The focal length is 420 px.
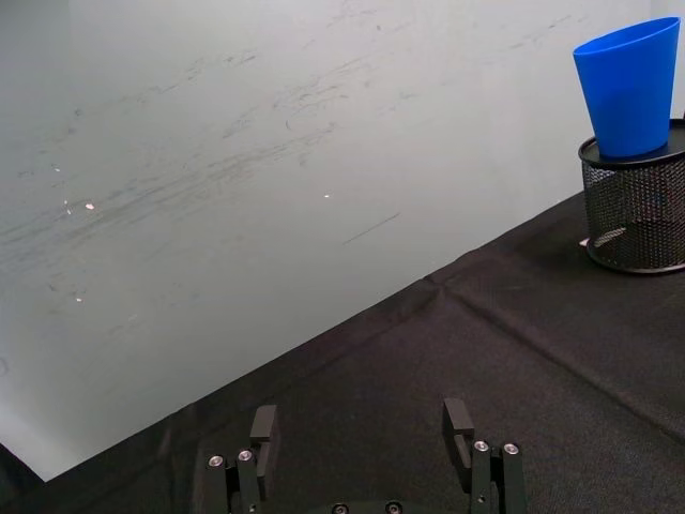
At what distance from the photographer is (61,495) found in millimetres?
363

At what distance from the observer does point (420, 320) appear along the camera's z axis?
0.391m

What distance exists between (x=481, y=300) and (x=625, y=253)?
0.122m

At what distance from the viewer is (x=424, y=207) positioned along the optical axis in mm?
781

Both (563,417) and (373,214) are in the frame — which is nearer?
(563,417)

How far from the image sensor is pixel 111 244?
2.028 feet

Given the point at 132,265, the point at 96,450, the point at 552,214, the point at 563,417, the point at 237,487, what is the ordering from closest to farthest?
1. the point at 237,487
2. the point at 563,417
3. the point at 552,214
4. the point at 132,265
5. the point at 96,450

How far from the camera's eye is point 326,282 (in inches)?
29.81

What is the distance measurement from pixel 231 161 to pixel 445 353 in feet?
1.474

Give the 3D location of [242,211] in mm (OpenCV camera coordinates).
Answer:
(-161, -61, 668)

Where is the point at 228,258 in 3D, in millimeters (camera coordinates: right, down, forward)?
(-187, 13, 683)

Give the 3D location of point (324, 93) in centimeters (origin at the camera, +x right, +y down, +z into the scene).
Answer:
(-3.0, -24.5, 65.9)

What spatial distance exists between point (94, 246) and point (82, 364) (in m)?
0.195

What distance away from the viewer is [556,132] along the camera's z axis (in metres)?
0.837

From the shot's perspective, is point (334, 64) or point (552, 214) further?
point (334, 64)

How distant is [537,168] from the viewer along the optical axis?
33.36 inches

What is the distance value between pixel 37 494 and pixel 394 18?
74.1 cm

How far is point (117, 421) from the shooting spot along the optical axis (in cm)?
70.5

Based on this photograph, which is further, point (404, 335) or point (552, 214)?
point (552, 214)

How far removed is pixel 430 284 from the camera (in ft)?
1.419

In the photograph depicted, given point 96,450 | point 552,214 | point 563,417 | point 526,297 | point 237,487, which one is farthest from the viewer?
point 96,450

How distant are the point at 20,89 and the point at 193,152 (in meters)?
0.216

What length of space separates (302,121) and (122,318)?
417mm
